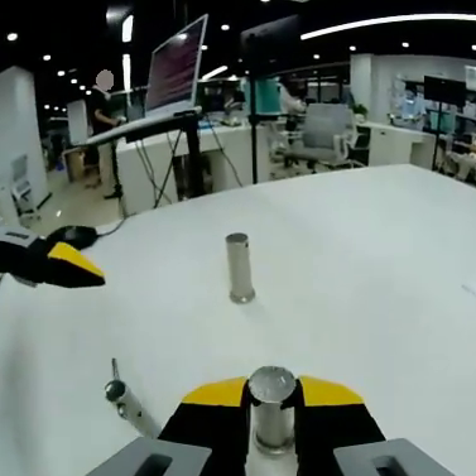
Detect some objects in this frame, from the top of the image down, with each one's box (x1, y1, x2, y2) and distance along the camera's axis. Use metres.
- computer monitor: [145, 15, 207, 117]; 0.517 m
- gray office chair: [289, 104, 361, 167]; 2.399 m
- black computer mouse: [47, 226, 98, 250]; 0.354 m

